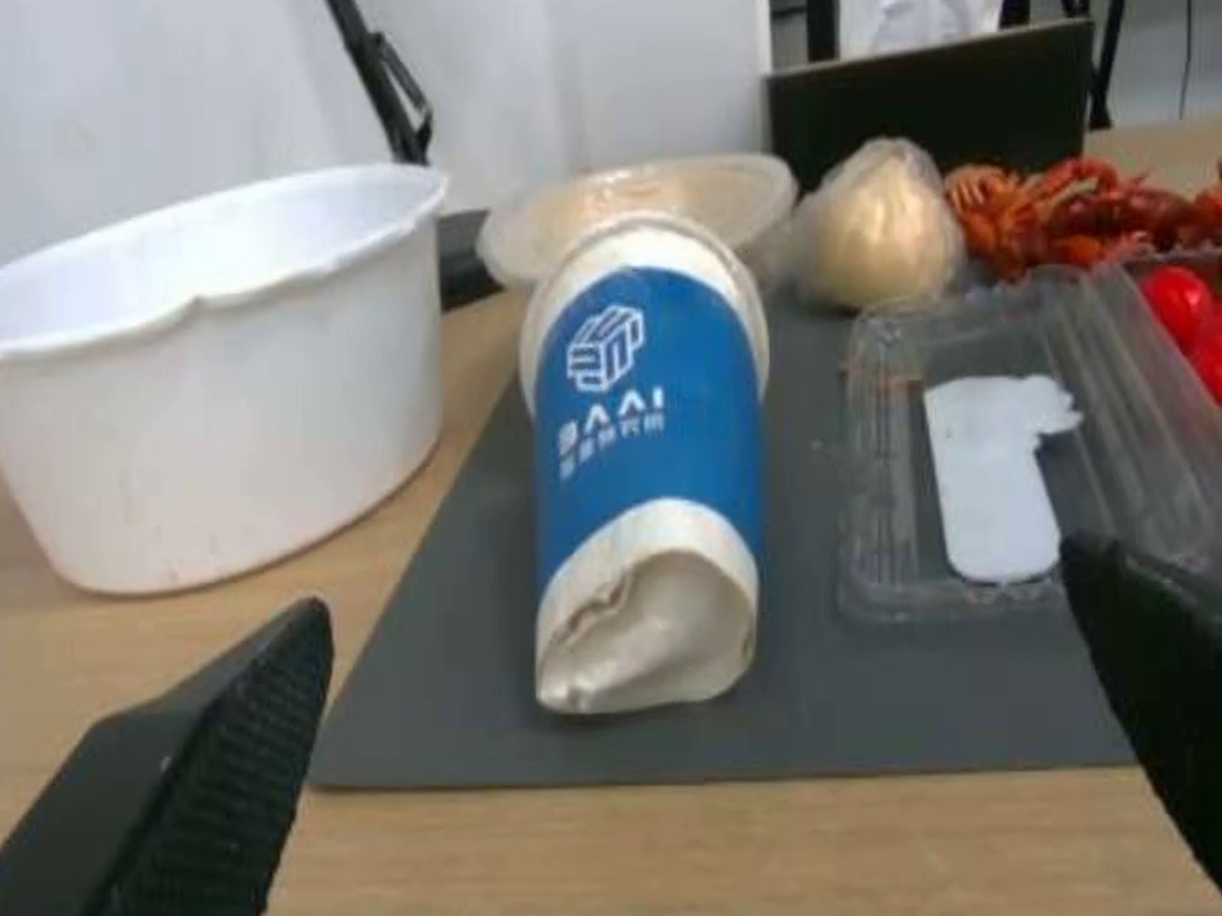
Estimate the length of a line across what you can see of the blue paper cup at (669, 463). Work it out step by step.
Actual span ≈ 7.1 cm
Opposite edges: (534, 463), (761, 463)
Apparent span = 761 - 534 = 227 px
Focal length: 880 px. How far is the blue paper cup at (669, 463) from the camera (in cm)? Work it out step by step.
Depth = focal length * actual span / apparent span = 880 * 7.1 / 227 = 27.5 cm
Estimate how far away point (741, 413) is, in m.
0.280
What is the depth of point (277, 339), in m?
0.334
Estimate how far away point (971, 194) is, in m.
0.535
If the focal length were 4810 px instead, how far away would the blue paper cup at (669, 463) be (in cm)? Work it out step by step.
Depth = focal length * actual span / apparent span = 4810 * 7.1 / 227 = 150.4 cm
